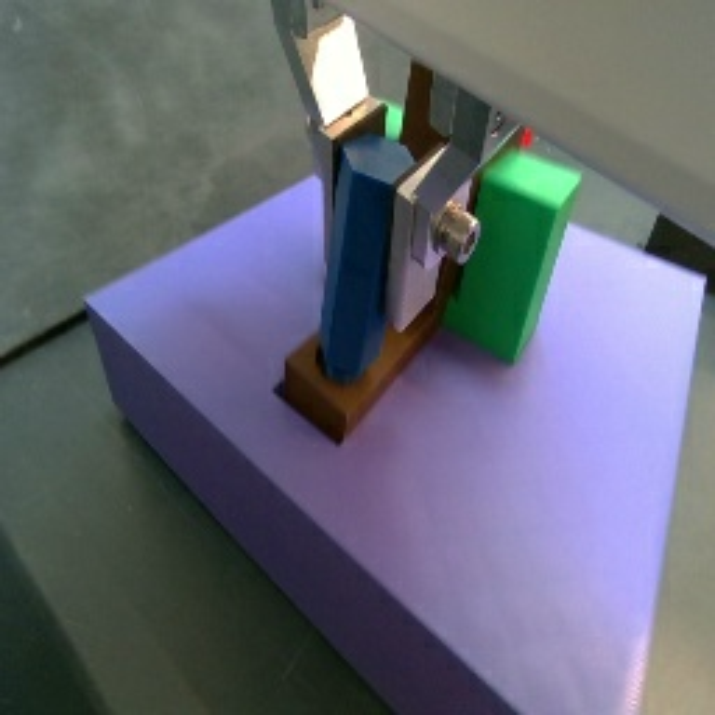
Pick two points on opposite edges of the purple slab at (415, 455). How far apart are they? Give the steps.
Actual span ~ 23.4 cm
Edge pixels: (121, 410), (670, 495)
Span in the image = sqrt((670 - 121)**2 + (495 - 410)**2) = 556 px
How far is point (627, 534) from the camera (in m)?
0.138
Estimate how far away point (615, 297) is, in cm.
22.4
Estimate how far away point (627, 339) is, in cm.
20.2
